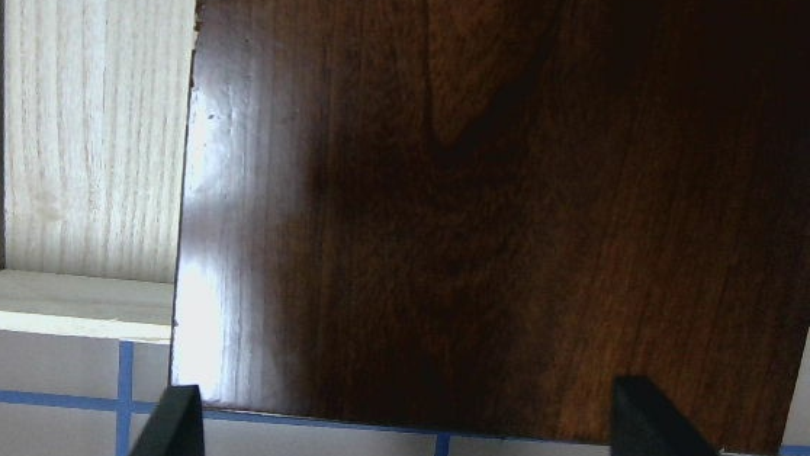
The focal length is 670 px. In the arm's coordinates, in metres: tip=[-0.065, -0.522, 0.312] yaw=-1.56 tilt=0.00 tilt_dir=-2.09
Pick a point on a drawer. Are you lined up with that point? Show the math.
Drawer: pixel (86, 50)
Going straight down, the gripper lands at: (381, 266)
Gap right in the picture ≈ -0.144 m
Gap up in the picture ≈ 0.093 m
Picture right, in the arm's axes = (cos(yaw), sin(yaw)) = (cos(-1.56), sin(-1.56)) = (0.011, -1.000)
Picture up, in the arm's axes = (-sin(yaw), cos(yaw)) = (1.000, 0.011)
Move = gap right · picture right + gap up · picture up = -0.144 · (0.011, -1.000) + 0.093 · (1.000, 0.011) = (0.091, 0.145) m
New position = tip + move = (-0.065, -0.522) + (0.091, 0.145) = (0.026, -0.377) m
Length of the move = √(0.091² + 0.145²) = 0.171 m
Lined up (within 0.02 m)? 0.171 ≥ 0.02, so no
